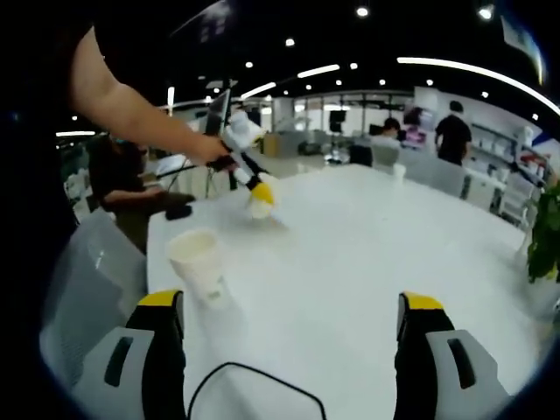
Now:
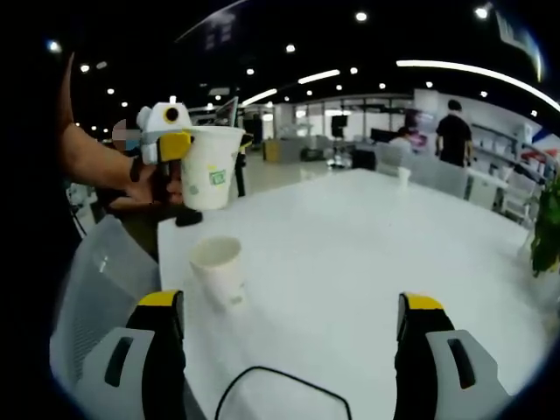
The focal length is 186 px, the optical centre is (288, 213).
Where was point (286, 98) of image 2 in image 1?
[285, 92]
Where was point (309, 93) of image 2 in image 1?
[308, 87]
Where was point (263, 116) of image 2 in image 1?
[262, 110]
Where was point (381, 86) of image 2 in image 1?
[382, 82]
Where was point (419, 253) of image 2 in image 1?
[409, 253]
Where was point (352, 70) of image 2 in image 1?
[352, 65]
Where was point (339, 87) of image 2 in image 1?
[338, 82]
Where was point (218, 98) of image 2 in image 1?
[216, 91]
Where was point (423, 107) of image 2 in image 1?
[424, 105]
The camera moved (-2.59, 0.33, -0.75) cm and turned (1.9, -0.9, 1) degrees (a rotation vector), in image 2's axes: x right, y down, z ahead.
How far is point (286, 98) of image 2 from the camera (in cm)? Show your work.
Same point in image 1: (285, 92)
Lens distortion: too large to triangulate
Depth by eye ≈ 555.3 cm
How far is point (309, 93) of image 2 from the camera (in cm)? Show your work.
Same point in image 1: (308, 87)
Lens distortion: too large to triangulate
Depth by eye ≈ 543.0 cm
